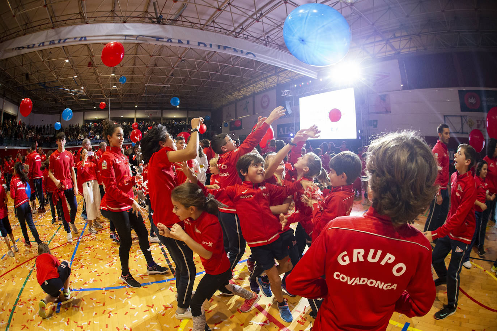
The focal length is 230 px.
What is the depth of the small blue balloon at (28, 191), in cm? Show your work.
Endpoints: (26, 182), (29, 199)
True size ≈ 32.4 cm
Apparent size = √((29 - 26)² + (199 - 182)²) = 17 px
Distance from the camera = focal length × true size / apparent size = 230 × 32.4 / 17 = 438.4 cm
